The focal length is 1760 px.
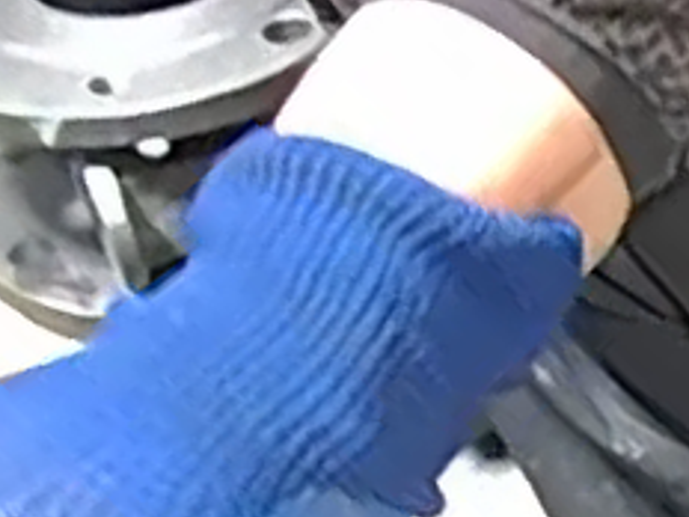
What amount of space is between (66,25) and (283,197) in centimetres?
41.7

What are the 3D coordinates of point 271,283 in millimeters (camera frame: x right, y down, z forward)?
(-10, 4, 258)

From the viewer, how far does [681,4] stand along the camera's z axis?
0.876ft

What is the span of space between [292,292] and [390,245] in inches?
0.62

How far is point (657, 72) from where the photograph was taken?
281 mm

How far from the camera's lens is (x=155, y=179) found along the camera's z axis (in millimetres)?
674

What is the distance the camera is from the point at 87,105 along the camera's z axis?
0.644 meters

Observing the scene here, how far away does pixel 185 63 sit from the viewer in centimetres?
65.6

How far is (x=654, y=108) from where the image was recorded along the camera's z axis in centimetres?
28.9

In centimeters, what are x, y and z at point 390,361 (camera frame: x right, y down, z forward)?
(0.7, 1.5, 25.6)

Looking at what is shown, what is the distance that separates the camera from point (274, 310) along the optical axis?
25.5 cm

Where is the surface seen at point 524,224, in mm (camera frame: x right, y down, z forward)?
(27, -5, 269)

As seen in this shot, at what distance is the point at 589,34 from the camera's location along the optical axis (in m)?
0.275

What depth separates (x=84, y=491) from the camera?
0.238 metres
